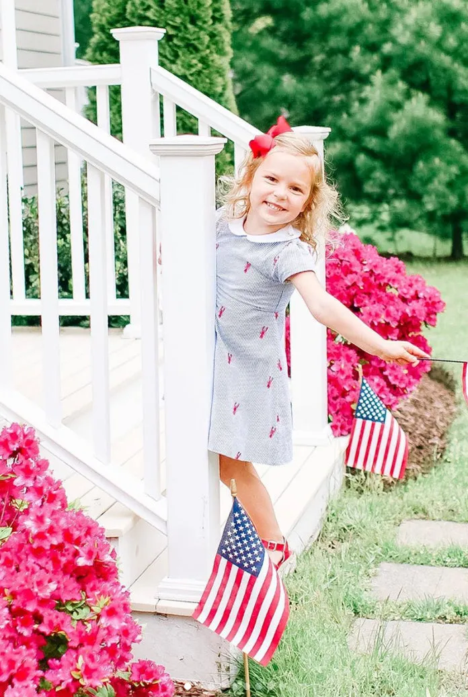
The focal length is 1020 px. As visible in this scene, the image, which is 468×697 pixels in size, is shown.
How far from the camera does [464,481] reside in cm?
452

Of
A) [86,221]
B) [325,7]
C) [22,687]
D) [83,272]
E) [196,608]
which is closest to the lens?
[22,687]

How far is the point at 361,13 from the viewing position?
42.0 ft

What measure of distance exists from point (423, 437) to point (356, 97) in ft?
29.1

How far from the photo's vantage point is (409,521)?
4094 millimetres

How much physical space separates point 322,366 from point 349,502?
559 mm

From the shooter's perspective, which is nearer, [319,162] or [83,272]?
[319,162]

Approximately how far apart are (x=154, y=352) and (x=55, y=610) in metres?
0.77

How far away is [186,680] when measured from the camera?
272 centimetres

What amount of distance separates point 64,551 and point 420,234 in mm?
12194

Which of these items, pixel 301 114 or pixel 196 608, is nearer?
pixel 196 608

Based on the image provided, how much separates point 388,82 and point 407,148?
85 cm

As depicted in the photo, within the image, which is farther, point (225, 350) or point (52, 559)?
point (225, 350)

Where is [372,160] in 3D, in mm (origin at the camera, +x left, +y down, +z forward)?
(-1718, -2336, 12711)

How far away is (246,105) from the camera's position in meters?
13.2

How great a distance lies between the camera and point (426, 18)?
41.4ft

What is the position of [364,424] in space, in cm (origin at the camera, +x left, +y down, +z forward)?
(-51, 30, 397)

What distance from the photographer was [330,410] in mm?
4555

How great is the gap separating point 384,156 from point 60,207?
7677 millimetres

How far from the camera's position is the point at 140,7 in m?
9.35

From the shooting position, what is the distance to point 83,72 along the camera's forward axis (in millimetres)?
4938

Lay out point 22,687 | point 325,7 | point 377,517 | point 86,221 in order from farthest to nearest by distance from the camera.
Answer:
point 325,7 → point 86,221 → point 377,517 → point 22,687

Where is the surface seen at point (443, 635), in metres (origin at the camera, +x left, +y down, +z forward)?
(-0.62, 0.85, 3.03)
